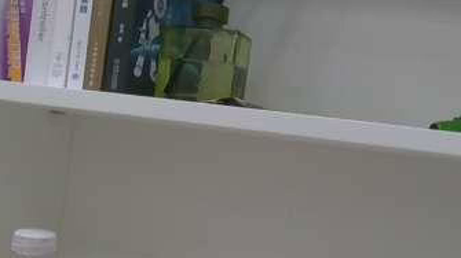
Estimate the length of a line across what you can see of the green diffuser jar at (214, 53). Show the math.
Physical size ≈ 9.7 cm
Endpoints: (161, 47), (250, 57)
Size in pixels = √((250 − 161)² + (57 − 47)²) = 90 px
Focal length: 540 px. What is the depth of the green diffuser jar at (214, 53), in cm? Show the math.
Depth = focal length × physical size / size in pixels = 540 × 9.7 / 90 = 58.2 cm
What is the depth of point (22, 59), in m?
0.56
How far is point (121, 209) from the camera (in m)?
0.73
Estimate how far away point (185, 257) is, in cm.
71.2
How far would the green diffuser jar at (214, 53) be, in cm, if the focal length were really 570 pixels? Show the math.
Depth = focal length × physical size / size in pixels = 570 × 9.7 / 90 = 61.4 cm
